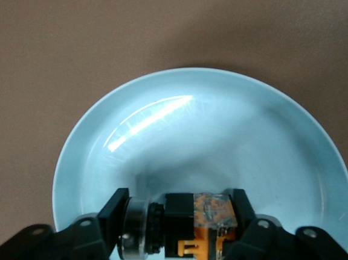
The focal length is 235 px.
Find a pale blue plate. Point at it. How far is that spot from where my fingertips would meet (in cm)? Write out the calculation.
Where the fingertips would meet: at (180, 206), depth ≈ 16.4 cm
Pale blue plate: at (199, 122), depth ≈ 14.5 cm
Ahead = object depth − fingertip depth = 14.5 − 16.4 = -1.9 cm
Right of the fingertips ≈ 1.3 cm
Down from the fingertips ≈ -6.0 cm
Total distance = √(ahead² + right² + down²) = √((-1.9)² + 1.3² + (-6.0)²) = 6.4 cm
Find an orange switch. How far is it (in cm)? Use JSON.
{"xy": [203, 221], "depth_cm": 12.6}
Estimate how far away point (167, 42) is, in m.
0.147
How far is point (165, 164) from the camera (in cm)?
15.3
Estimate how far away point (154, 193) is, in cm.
15.8
